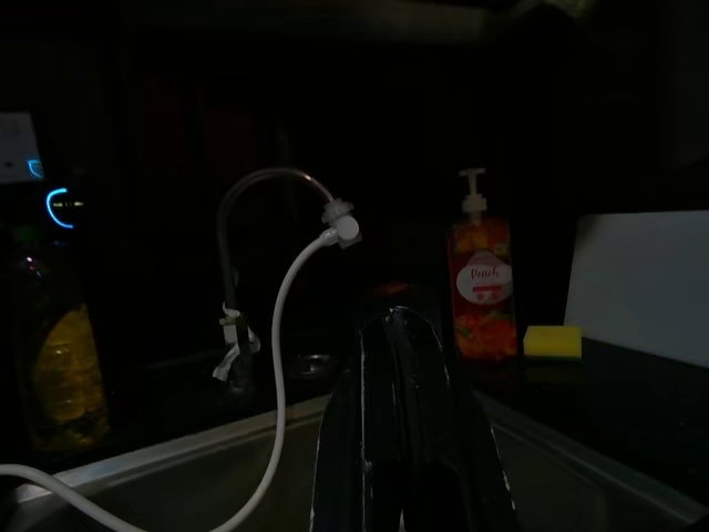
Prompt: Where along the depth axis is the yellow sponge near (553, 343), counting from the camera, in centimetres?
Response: Maybe 62.4 cm.

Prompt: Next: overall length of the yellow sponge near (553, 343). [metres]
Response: I'd put the yellow sponge near (553, 343) at 0.075 m.

